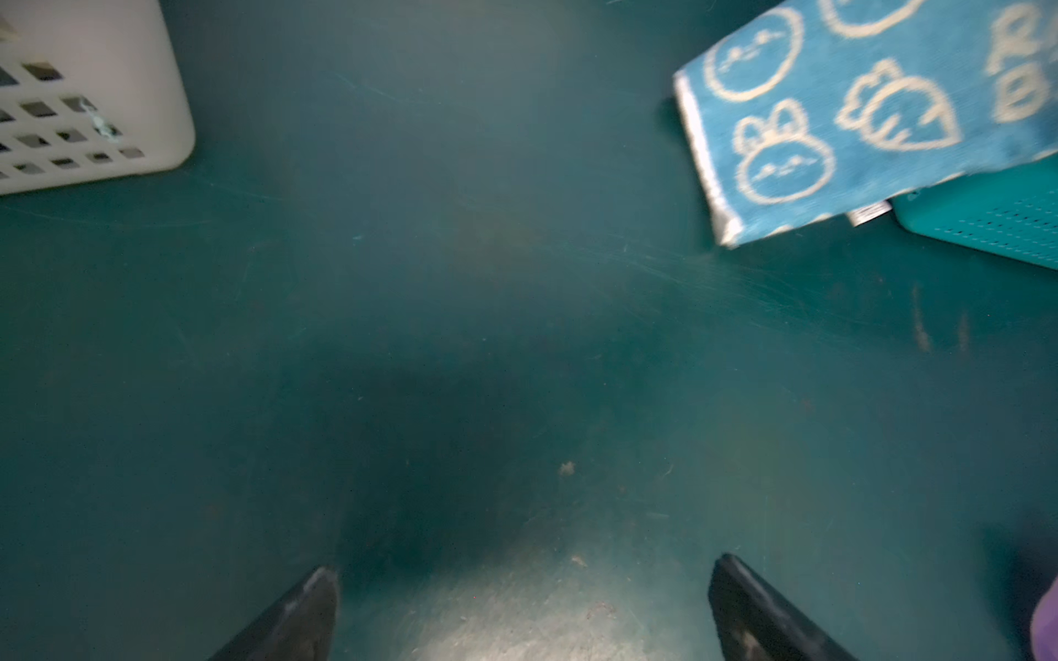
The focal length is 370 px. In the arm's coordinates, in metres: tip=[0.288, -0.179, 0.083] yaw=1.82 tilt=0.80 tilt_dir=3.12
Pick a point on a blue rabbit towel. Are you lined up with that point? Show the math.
Blue rabbit towel: at (854, 102)
Where the gripper would land if lowered vertically: (475, 526)
Offset right in the image ≈ 0.184 m
Offset up in the image ≈ 0.195 m
Image right, in the arm's axes = (cos(yaw), sin(yaw)) = (cos(1.82), sin(1.82)) = (-0.247, 0.969)
Image up, in the arm's axes = (-sin(yaw), cos(yaw)) = (-0.969, -0.247)
Move = offset right * image right + offset up * image up = 0.184 * (-0.247, 0.969) + 0.195 * (-0.969, -0.247) = (-0.234, 0.130) m
Goal = tip + move = (0.288, -0.179) + (-0.234, 0.130) = (0.054, -0.049) m
Length of the move = sqrt((-0.234)^2 + 0.130^2) = 0.268 m
Lined up (within 0.02 m)? 0.268 >= 0.02, so no
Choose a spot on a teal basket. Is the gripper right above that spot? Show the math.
Teal basket: at (960, 207)
Where the gripper would land if lowered vertically: (475, 526)
Offset right in the image ≈ 0.329 m
Offset up in the image ≈ 0.186 m
Image right, in the arm's axes = (cos(yaw), sin(yaw)) = (cos(1.82), sin(1.82)) = (-0.247, 0.969)
Image up, in the arm's axes = (-sin(yaw), cos(yaw)) = (-0.969, -0.247)
Move = offset right * image right + offset up * image up = 0.329 * (-0.247, 0.969) + 0.186 * (-0.969, -0.247) = (-0.261, 0.273) m
Goal = tip + move = (0.288, -0.179) + (-0.261, 0.273) = (0.027, 0.094) m
Length of the move = sqrt((-0.261)^2 + 0.273^2) = 0.378 m
Lined up (within 0.02 m)? 0.378 >= 0.02, so no
